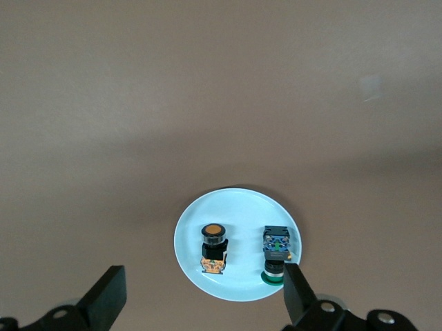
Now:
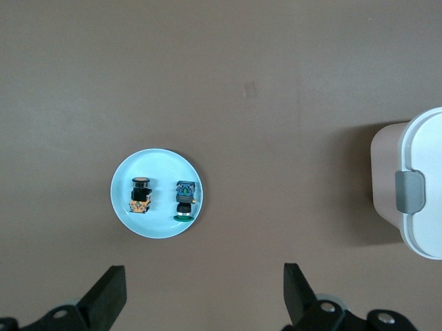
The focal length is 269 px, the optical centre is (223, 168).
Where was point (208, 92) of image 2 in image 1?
[304, 98]
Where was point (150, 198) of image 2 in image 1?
[227, 252]
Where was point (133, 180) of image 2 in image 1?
[204, 232]
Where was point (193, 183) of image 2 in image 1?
[286, 231]
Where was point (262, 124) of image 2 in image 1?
[390, 140]
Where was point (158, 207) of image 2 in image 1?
[237, 260]
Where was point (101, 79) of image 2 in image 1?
[147, 93]
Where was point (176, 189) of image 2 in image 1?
[262, 240]
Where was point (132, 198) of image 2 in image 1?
[204, 256]
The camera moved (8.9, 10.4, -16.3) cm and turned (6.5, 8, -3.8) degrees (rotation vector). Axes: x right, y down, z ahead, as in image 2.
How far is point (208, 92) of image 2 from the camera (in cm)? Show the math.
In image 1: (304, 98)
Lens distortion: small
Corrected for the turn = (304, 98) rotated by (-6.5, -8, 3.8) degrees = (266, 135)
Disparity in x = 266 - 208 = 58 px
Pixels from centre = 266 - 223 = 43 px
Depth = (focal length · move right - pixels from centre · move ahead) / disparity = (269 · 8.9 - 43 · (-16.3)) / 58 = (2394.1 - (-700.9)) / 58 = 3095 / 58 = 53.4 cm
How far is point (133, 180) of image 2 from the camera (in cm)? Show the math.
In image 1: (204, 232)
Lens distortion: small
Corrected for the turn = (204, 232) rotated by (-6.5, -8, 3.8) degrees = (159, 264)
Disparity in y = 264 - 180 = 84 px
Pixels from centre = 264 - 168 = 96 px
Depth = (focal length · move down - pixels from centre · move ahead) / disparity = (269 · 10.4 - 96 · (-16.3)) / 84 = (2797.6 - (-1564.8)) / 84 = 4362.4 / 84 = 51.9 cm
